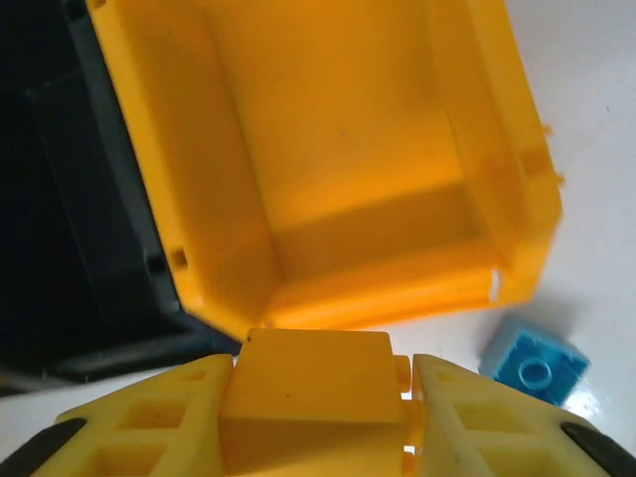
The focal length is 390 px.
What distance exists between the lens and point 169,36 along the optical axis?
153 millimetres

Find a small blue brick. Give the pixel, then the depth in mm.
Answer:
[537,363], 168 mm

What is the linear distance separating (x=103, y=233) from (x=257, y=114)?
0.378 feet

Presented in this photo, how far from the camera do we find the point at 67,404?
25.8 cm

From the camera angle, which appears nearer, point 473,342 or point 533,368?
point 533,368

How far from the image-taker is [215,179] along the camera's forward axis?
159 millimetres

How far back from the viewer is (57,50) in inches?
7.92

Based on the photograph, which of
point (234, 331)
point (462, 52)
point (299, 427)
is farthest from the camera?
point (234, 331)

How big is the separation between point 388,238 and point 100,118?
130 mm

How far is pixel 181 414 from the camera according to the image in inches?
2.72

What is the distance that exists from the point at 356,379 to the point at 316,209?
12.8 cm

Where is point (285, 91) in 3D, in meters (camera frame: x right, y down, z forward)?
(-0.015, -0.071, 0.190)

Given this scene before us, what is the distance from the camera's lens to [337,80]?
0.184 meters

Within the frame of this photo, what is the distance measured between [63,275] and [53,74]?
0.369ft

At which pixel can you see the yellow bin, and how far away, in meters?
(517, 199), 0.117 meters

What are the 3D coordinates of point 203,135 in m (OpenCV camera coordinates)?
(-0.046, -0.042, 0.159)

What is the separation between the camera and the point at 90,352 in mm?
193

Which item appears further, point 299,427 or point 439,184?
point 439,184

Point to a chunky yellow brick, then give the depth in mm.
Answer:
(308, 387), 73 mm

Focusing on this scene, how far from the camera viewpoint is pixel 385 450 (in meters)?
0.068
